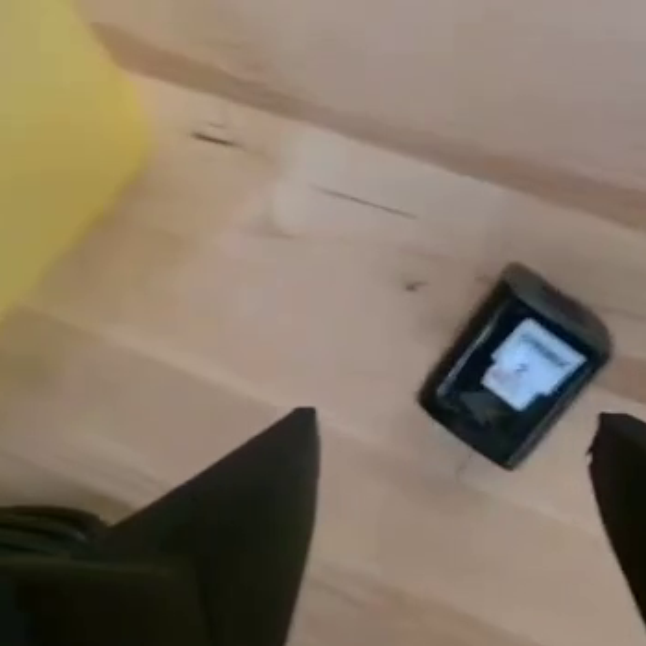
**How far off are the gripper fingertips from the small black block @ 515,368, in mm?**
Around 54 millimetres to the small black block @ 515,368.

